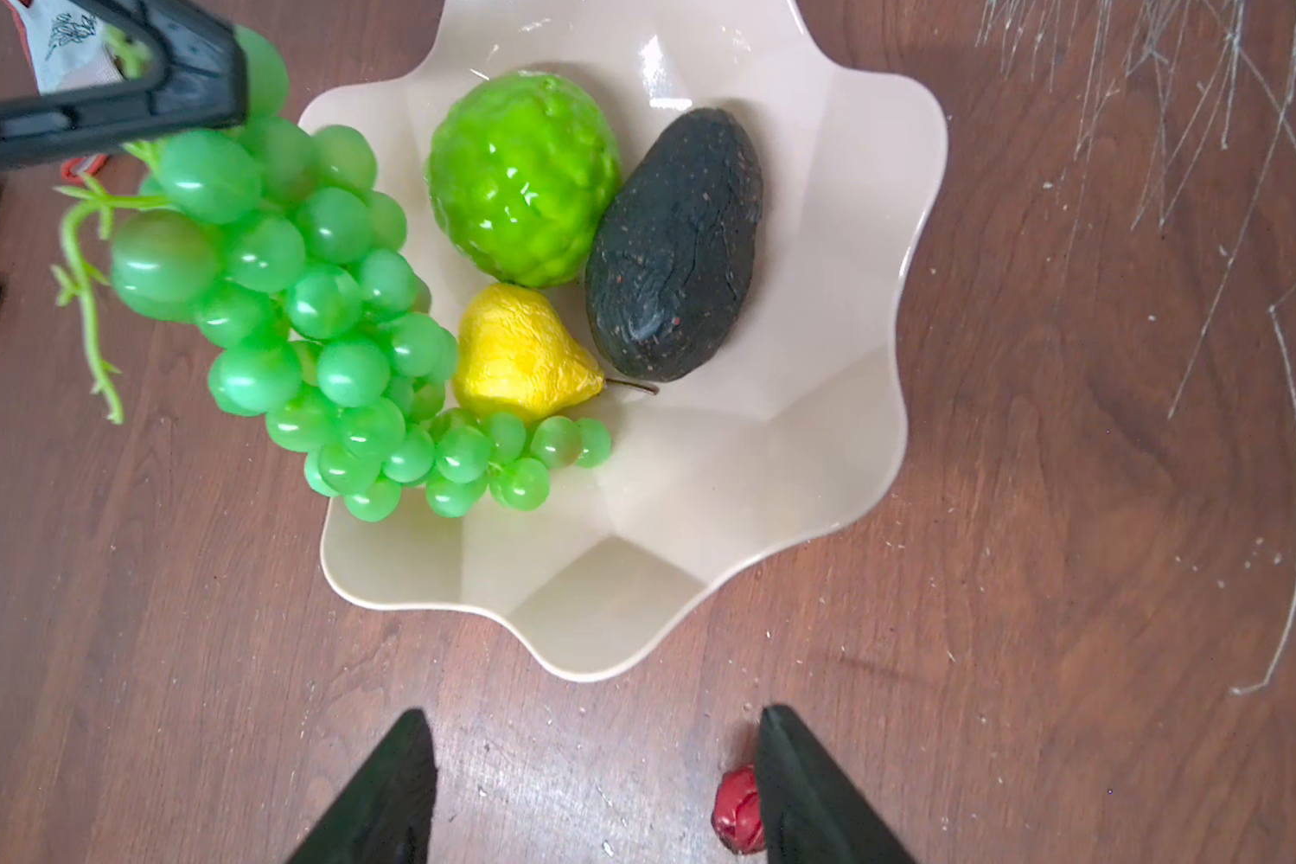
A horizontal scan of the image sees the pear @ column 517, row 357 before the grapes @ column 320, row 324. At which edge, right or left, does the scan finish?
A. right
B. left
Answer: B.
For a viewer looking at a mirror reflection of this photo, which item sits on the right-hand side, the avocado @ column 674, row 249 or the grapes @ column 320, row 324?
A. the avocado
B. the grapes
Answer: B.
